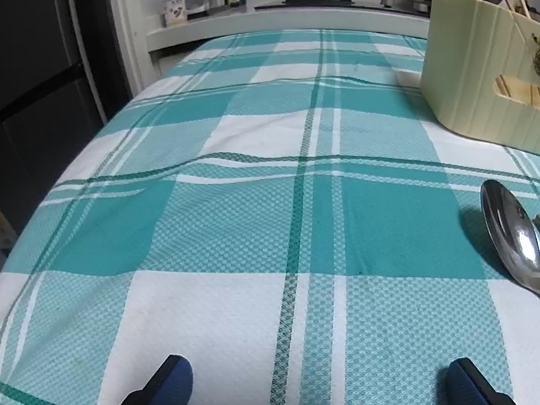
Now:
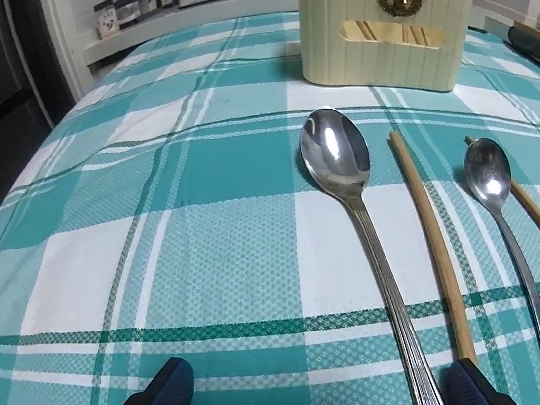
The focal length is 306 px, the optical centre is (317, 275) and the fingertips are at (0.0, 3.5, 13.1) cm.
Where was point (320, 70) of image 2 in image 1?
[463, 119]
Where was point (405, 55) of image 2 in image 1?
out of view
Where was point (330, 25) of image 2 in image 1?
[486, 76]
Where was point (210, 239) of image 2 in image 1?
[412, 331]
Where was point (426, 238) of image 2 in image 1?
out of view
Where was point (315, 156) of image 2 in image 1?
[504, 241]
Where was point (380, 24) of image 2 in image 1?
[525, 84]
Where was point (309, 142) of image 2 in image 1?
[495, 223]
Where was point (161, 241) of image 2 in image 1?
[344, 324]
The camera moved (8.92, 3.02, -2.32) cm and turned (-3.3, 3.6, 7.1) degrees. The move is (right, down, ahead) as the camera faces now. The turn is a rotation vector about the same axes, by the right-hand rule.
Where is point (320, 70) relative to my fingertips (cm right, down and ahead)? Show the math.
Same point in image 1: (463, 119)
Lens distortion: too large to triangulate
Depth ≈ 23.4 cm
Right of the camera ≈ 0.3 cm
Down from the camera ≈ -18.8 cm
From the fingertips = (right, down, depth) - fingertips = (0.3, -18.8, 23.4) - (0.0, 3.5, 13.1) = (0.3, -22.3, 10.3) cm
Between the fingers? no
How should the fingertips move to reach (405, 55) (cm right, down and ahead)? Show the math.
Same point in image 1: out of view, so can't triangulate
Depth ≈ 21.7 cm
Right of the camera ≈ 8.0 cm
Down from the camera ≈ -20.0 cm
From the fingertips = (right, down, depth) - fingertips = (8.0, -20.0, 21.7) - (0.0, 3.5, 13.1) = (8.0, -23.5, 8.6) cm
Between the fingers? no
